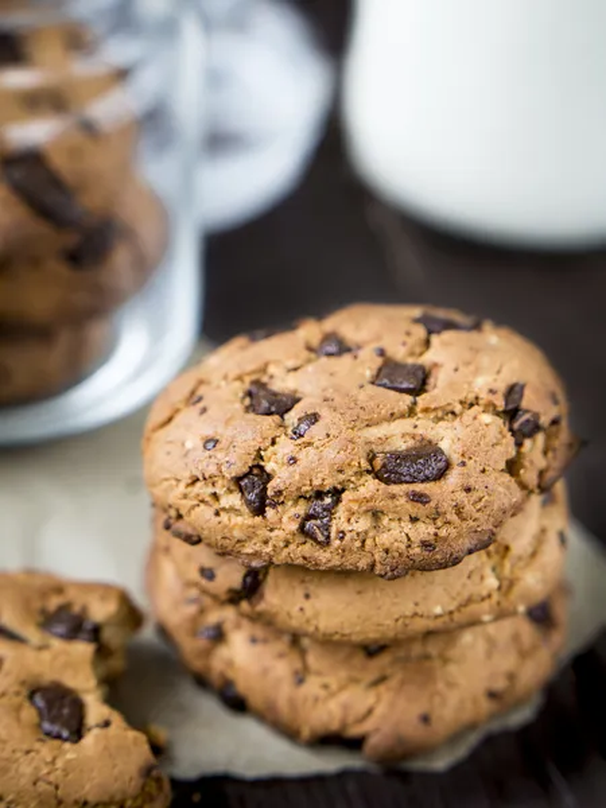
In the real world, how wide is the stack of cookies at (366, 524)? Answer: About 7.3 cm
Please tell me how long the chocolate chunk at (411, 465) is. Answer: About 1.3 cm
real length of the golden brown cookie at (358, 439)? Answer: About 7.4 cm
